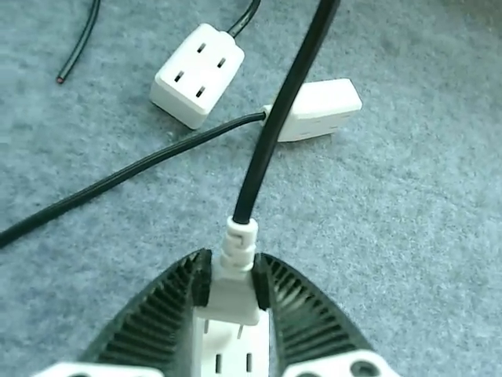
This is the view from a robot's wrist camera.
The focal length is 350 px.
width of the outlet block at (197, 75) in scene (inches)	1.1
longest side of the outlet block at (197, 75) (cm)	5.0
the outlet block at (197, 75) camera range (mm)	167
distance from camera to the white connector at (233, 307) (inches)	4.6
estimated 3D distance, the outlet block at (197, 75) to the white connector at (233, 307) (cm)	10.7
